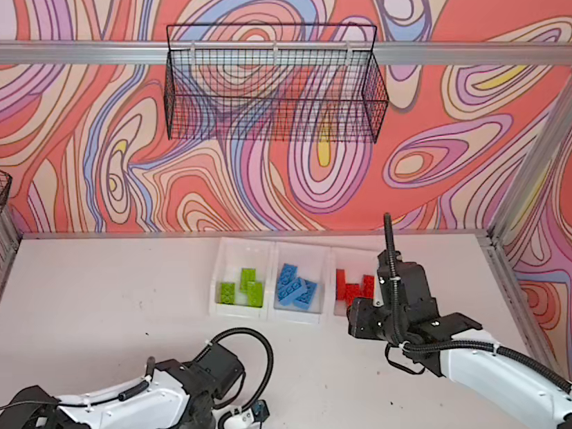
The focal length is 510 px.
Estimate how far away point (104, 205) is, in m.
1.216
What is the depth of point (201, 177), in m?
1.166
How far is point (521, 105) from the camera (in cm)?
103.6
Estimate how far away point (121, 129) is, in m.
1.074
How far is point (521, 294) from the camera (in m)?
1.198
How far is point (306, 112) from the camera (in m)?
1.050
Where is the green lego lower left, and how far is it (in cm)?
(254, 291), 111.2 cm
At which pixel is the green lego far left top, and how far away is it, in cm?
(250, 286), 111.8 cm
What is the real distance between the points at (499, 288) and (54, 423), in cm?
102.3
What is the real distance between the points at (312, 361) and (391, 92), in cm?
56.4
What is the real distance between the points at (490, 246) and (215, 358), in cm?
86.8
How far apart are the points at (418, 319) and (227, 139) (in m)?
0.605
